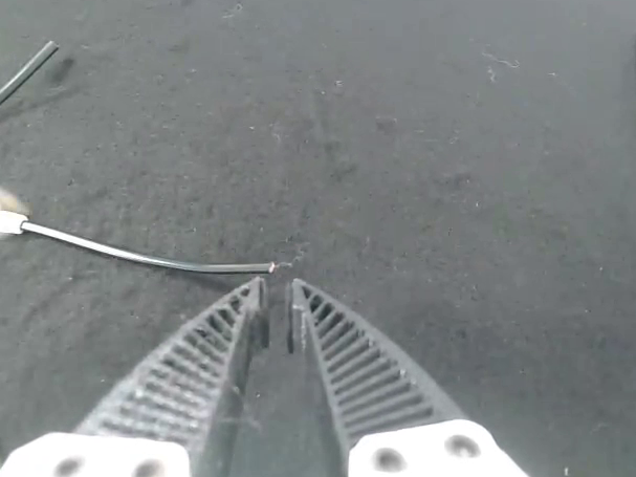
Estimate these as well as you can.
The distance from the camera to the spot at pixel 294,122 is 26.1 cm.
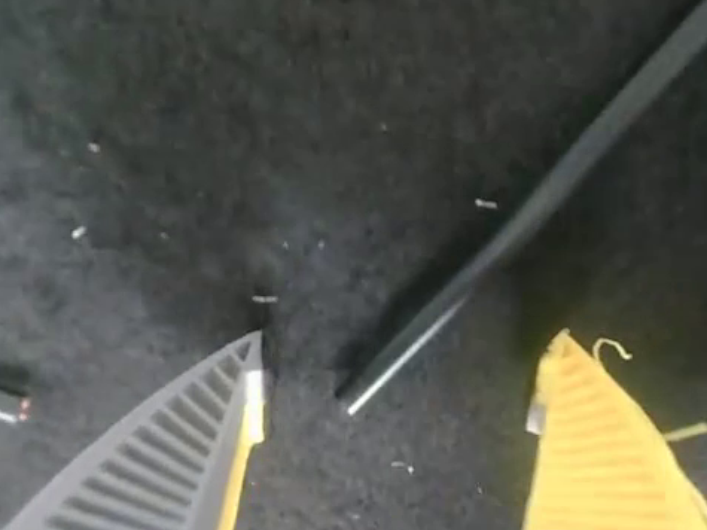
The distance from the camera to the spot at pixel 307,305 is 12.3 cm.
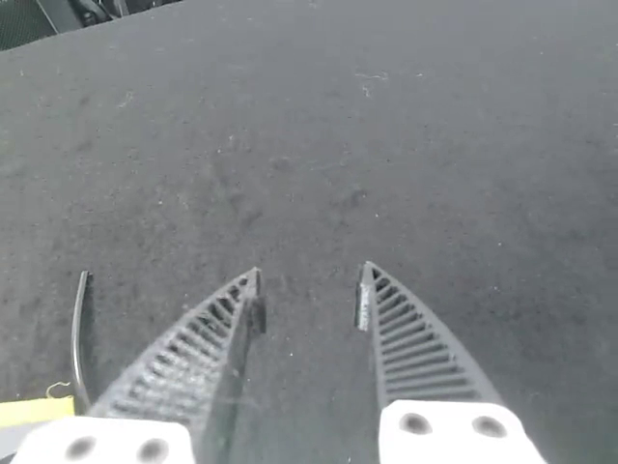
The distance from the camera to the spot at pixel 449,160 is 24.9 cm.
